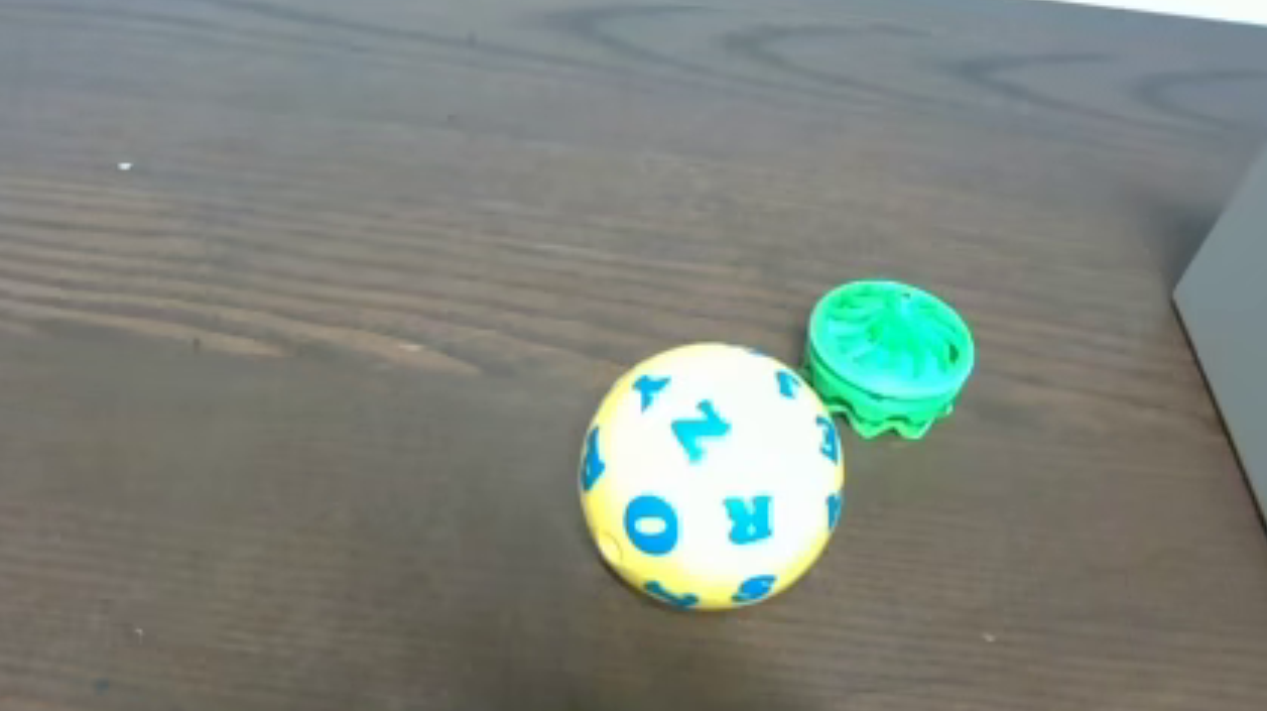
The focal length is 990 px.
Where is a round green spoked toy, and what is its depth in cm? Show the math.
Pixel: (893, 349)
Endpoints: (805, 360), (972, 360)
Size in the image = 972 − 805 = 167 px
Real size ≈ 5.1 cm
Distance from the camera = focal length × real size / size in the image = 990 × 5.1 / 167 = 30.2 cm
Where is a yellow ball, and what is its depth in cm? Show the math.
Pixel: (712, 455)
Endpoints: (579, 478), (842, 478)
Size in the image = 842 − 579 = 263 px
Real size ≈ 6.2 cm
Distance from the camera = focal length × real size / size in the image = 990 × 6.2 / 263 = 23.3 cm
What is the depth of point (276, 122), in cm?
39.6
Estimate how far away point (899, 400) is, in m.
0.294
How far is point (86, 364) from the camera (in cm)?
29.7
